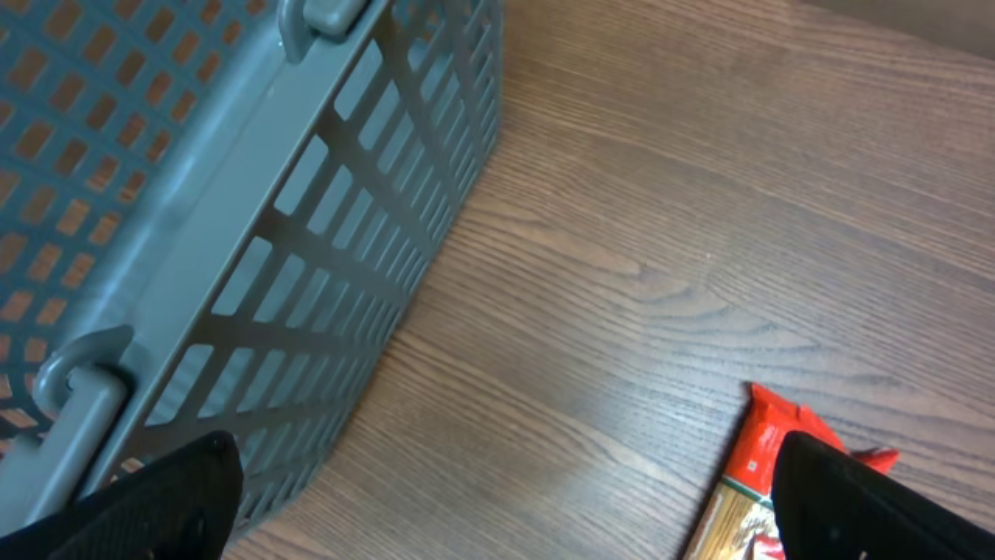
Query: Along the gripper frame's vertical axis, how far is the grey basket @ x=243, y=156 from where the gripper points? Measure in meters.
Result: 0.047 metres up
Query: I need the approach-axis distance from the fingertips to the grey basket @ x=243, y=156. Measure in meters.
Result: 0.047 metres
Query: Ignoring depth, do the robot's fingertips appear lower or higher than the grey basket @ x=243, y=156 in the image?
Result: lower
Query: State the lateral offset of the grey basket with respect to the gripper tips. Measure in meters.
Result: 0.059 metres to the left
